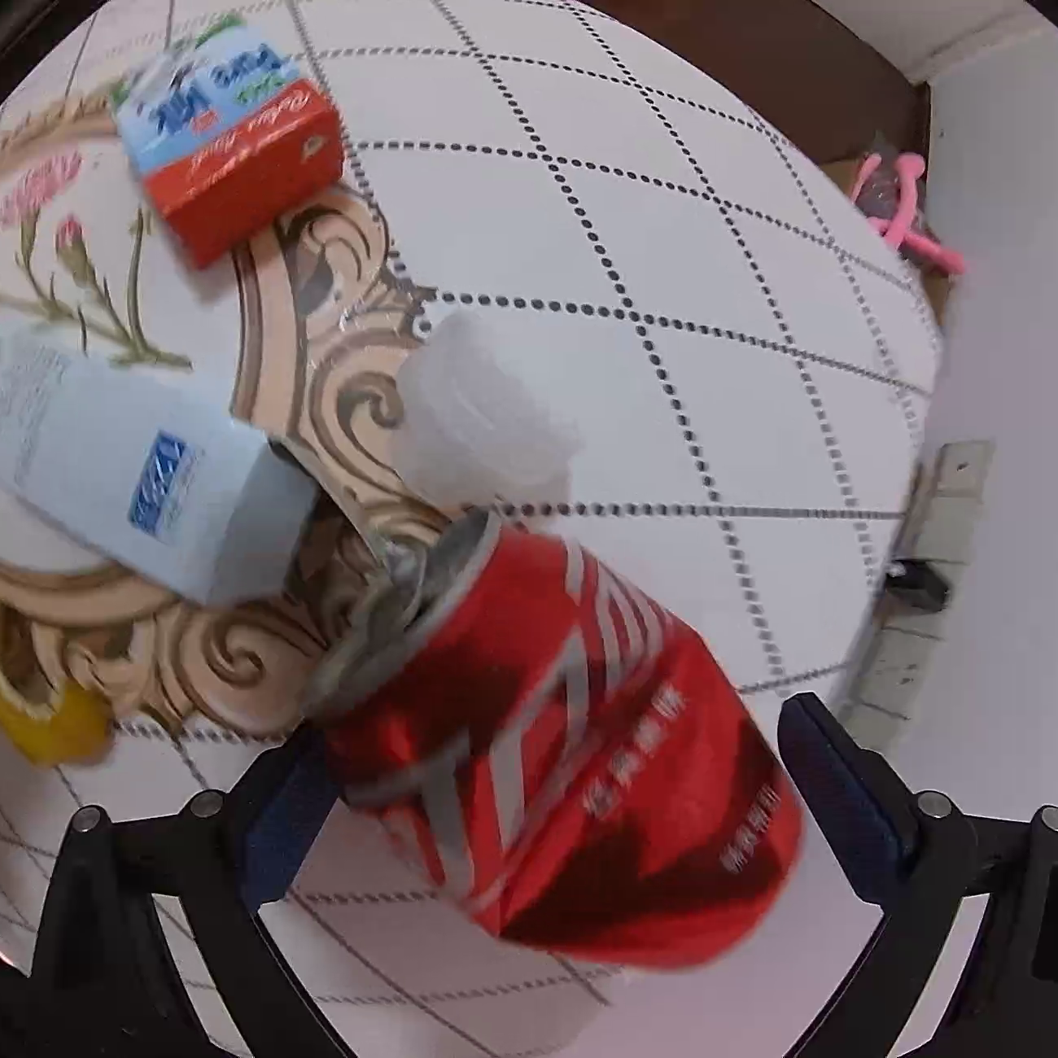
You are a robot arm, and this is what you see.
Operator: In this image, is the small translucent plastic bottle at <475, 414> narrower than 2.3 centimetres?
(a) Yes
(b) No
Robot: (b) No
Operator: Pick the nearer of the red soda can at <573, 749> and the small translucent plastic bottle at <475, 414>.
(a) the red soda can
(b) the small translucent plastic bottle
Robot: (a) the red soda can
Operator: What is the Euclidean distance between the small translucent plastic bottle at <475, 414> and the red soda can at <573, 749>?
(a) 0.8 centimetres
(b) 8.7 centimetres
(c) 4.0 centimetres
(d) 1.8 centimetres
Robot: (b) 8.7 centimetres
